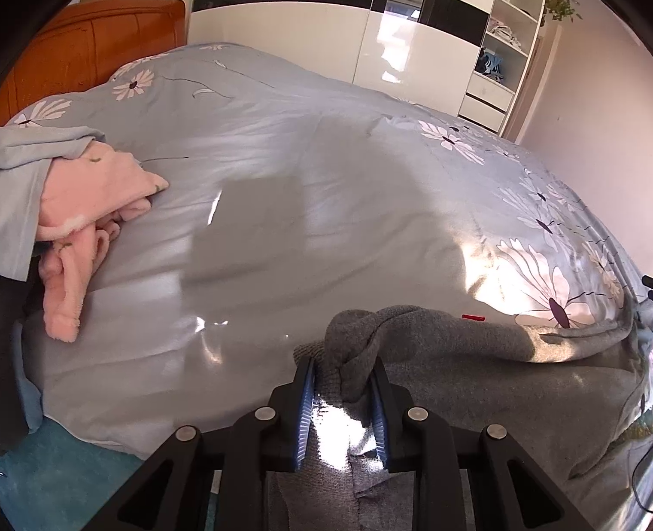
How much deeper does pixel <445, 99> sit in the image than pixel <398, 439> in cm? 122.6
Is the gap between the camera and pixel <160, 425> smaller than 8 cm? No
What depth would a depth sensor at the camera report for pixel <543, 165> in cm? 91.6
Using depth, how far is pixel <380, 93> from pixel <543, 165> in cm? 86.5
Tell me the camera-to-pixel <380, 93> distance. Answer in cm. 98.5
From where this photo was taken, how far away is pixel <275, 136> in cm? 43.7
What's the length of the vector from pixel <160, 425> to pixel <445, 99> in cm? 183.3
